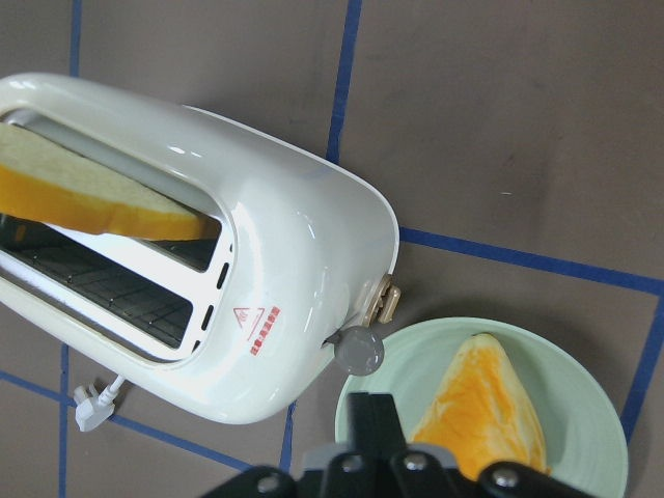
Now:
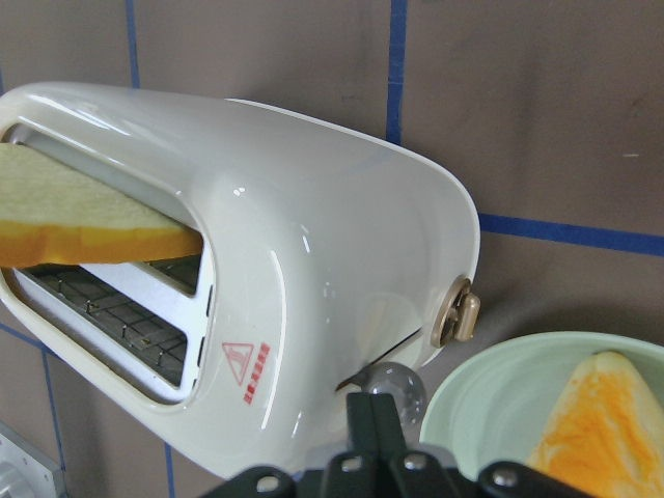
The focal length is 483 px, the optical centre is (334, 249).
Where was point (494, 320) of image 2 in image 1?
[401, 309]
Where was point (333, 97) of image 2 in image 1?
[282, 118]
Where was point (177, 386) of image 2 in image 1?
[176, 347]
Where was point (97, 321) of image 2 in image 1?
[84, 292]
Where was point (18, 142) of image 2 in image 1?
[14, 124]
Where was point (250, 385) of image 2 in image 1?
[258, 340]
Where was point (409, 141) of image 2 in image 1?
[345, 164]
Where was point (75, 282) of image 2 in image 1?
[49, 259]
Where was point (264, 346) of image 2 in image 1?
[274, 309]
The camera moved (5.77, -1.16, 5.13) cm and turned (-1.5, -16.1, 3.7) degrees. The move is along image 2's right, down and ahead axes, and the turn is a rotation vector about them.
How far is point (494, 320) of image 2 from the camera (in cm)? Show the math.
Same point in image 1: (401, 309)
Lens distortion: small
Corrected for the turn = (401, 309) rotated by (1.5, 16.1, -3.7) degrees = (552, 291)
Shift in x = 552 − 494 = 58 px
Pixels from centre = 552 − 334 = 218 px
Depth = (focal length × move right − pixels from centre × move ahead) / shift = (483 × 5.77 − 218 × 5.13) / 58 = (2786.91 − 1118.34) / 58 = 1668.57 / 58 = 28.8 cm
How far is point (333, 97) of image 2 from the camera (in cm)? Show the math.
Same point in image 1: (282, 118)
Lens distortion: small
Corrected for the turn = (282, 118) rotated by (1.5, 16.1, -3.7) degrees = (410, 103)
Shift in x = 410 − 333 = 77 px
Pixels from centre = 410 − 334 = 76 px
Depth = (focal length × move right − pixels from centre × move ahead) / shift = (483 × 5.77 − 76 × 5.13) / 77 = (2786.91 − 389.88) / 77 = 2397.03 / 77 = 31.1 cm
